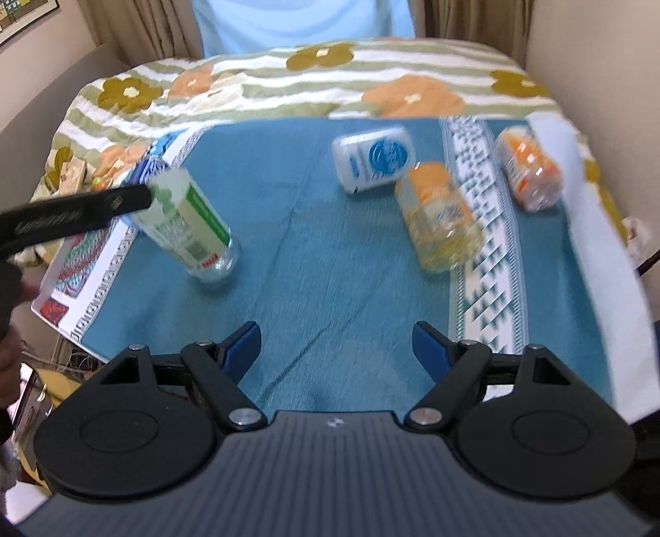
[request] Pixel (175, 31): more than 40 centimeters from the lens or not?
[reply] yes
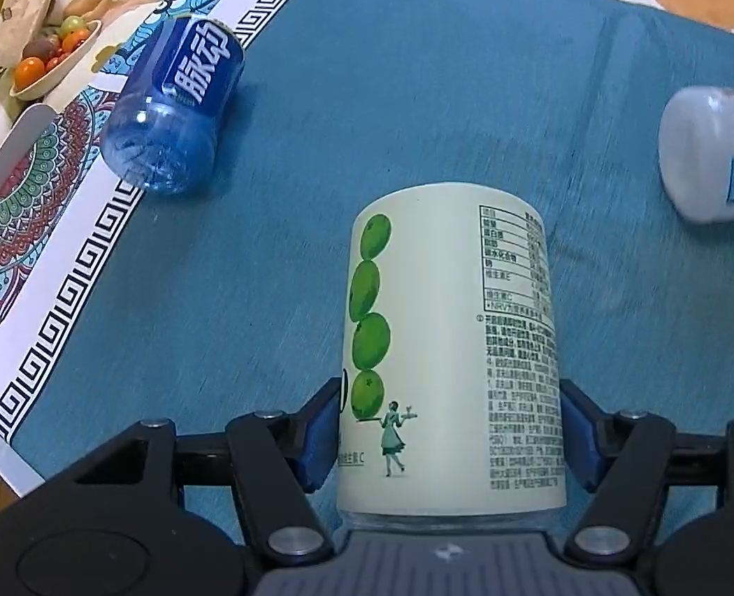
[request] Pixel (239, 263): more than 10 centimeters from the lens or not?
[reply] yes
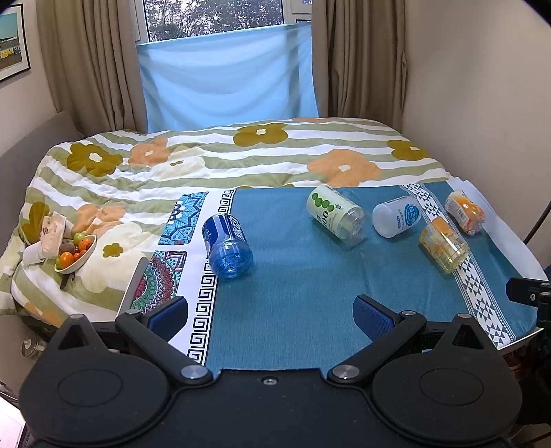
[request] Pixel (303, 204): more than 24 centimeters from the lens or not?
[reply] yes
